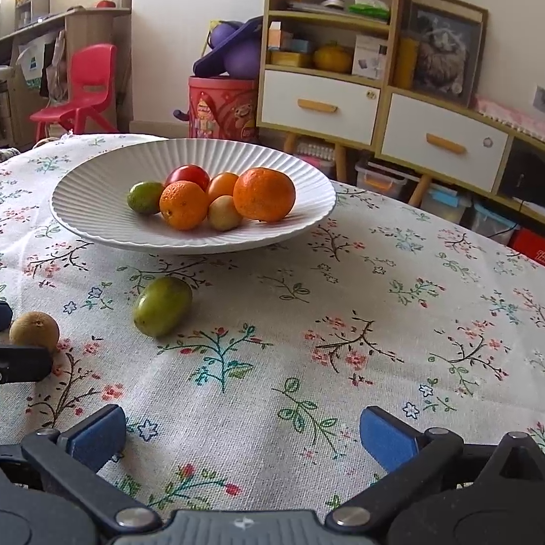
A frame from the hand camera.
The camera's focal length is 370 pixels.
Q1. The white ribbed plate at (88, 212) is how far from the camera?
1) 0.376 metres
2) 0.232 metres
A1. 2)

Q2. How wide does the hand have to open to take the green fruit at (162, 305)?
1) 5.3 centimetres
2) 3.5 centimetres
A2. 2)

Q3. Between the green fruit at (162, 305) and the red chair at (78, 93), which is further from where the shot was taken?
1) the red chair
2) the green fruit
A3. 1)

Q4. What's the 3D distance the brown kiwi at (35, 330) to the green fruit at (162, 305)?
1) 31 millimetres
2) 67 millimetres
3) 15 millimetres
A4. 2)

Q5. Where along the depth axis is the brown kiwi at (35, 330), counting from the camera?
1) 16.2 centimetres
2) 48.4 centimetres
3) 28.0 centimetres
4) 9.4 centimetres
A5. 1)

